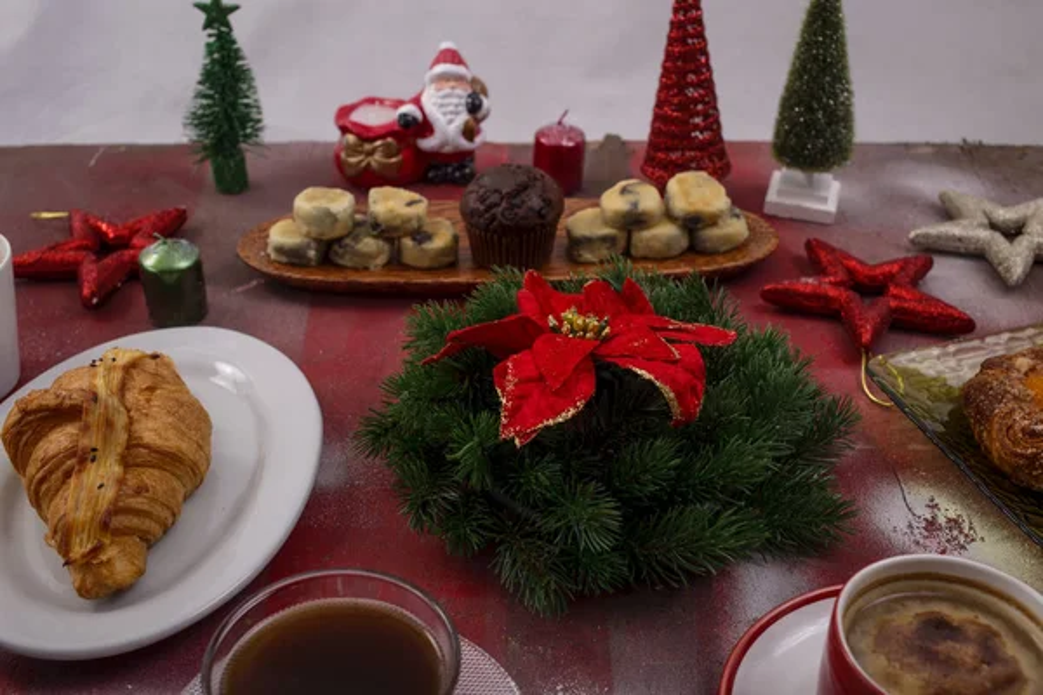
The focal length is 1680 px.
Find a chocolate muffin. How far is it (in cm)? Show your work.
Pixel: (511, 216)
Opposite edges: (501, 264), (522, 165)
Size in pixels = sqrt((522 - 501)^2 + (264 - 165)^2) = 101 px
True size ≈ 6.4 cm
Depth = focal length * true size / size in pixels = 1680 * 6.4 / 101 = 106.5 cm
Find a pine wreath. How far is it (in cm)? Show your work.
Pixel: (614, 456)
Opposite edges: (357, 442), (833, 463)
Size in pixels = sqrt((833 - 357)^2 + (463 - 442)^2) = 476 px
True size ≈ 24.1 cm
Depth = focal length * true size / size in pixels = 1680 * 24.1 / 476 = 85.1 cm
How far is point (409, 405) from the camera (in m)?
0.857
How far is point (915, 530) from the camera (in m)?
0.905
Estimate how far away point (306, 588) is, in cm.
75.3
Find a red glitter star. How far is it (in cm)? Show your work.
Pixel: (873, 282)
Opposite edges: (763, 287), (972, 318)
Size in pixels = sqrt((972 - 763)^2 + (318 - 287)^2) = 211 px
True size ≈ 13.4 cm
Depth = focal length * true size / size in pixels = 1680 * 13.4 / 211 = 106.7 cm
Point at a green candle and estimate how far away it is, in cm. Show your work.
Pixel: (172, 282)
Opposite edges: (166, 238), (181, 324)
Size in pixels = sqrt((181 - 166)^2 + (324 - 238)^2) = 87 px
True size ≈ 5.3 cm
Depth = focal length * true size / size in pixels = 1680 * 5.3 / 87 = 102.3 cm
